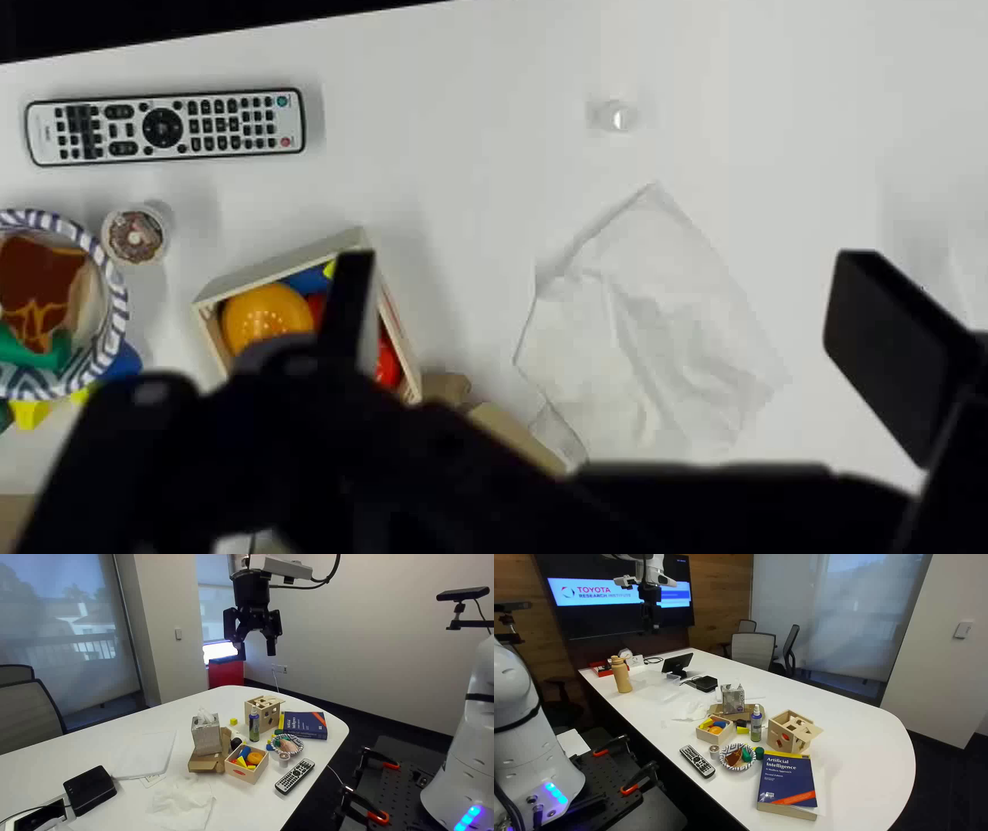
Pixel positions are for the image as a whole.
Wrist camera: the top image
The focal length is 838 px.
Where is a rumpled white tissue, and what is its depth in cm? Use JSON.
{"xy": [655, 333], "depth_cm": 70.8}
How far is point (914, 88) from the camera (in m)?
0.686
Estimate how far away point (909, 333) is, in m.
0.132
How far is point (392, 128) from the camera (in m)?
0.665
